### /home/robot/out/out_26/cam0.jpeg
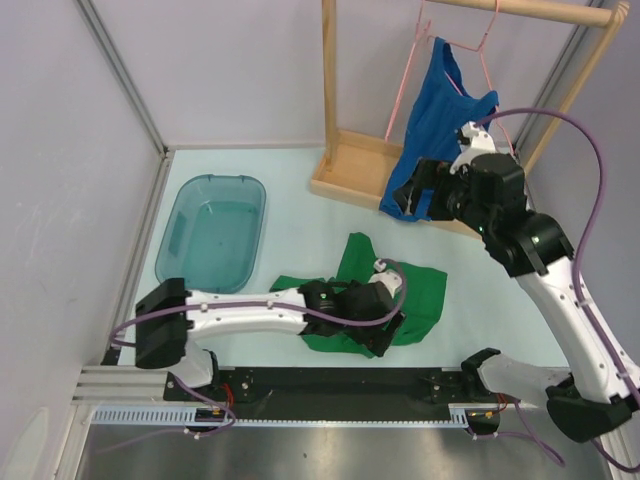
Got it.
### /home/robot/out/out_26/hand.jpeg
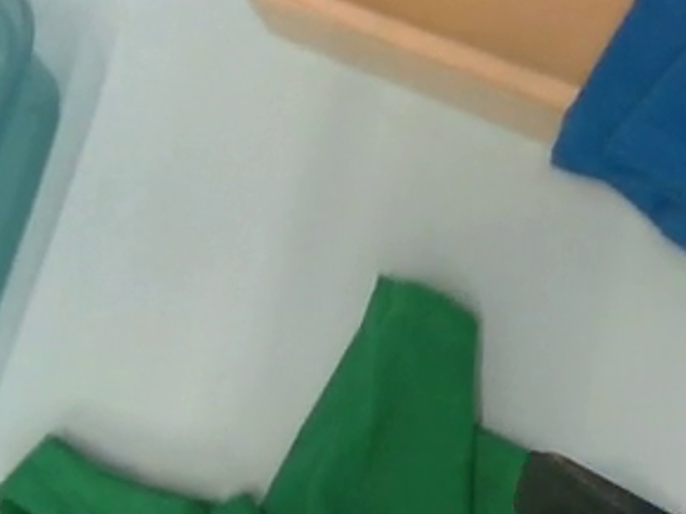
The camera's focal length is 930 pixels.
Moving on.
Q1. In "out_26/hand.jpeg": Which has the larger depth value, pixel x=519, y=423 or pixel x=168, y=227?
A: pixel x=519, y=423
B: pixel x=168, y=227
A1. B

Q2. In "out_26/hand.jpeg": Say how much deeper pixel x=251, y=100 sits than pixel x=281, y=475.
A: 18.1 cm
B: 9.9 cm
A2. B

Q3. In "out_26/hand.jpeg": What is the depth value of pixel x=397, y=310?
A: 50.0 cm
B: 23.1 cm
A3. A

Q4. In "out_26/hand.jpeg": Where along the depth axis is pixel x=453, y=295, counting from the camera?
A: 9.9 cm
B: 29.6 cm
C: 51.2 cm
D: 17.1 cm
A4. C

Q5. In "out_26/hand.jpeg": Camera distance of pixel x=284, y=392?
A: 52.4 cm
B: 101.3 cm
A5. A

